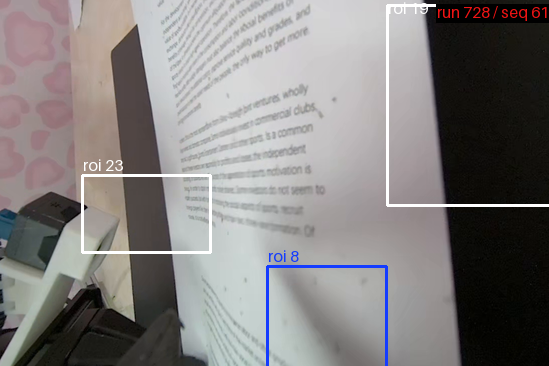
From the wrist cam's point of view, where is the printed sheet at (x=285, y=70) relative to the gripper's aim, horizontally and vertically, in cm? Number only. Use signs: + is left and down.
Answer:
(0.1, -5.7)
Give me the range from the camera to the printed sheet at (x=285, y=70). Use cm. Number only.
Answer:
10.9
